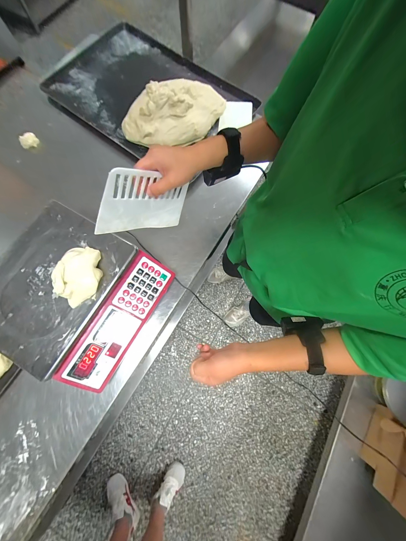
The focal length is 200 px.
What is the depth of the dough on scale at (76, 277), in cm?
37.8
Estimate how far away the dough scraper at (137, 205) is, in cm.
35.5
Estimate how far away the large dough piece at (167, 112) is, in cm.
58.7
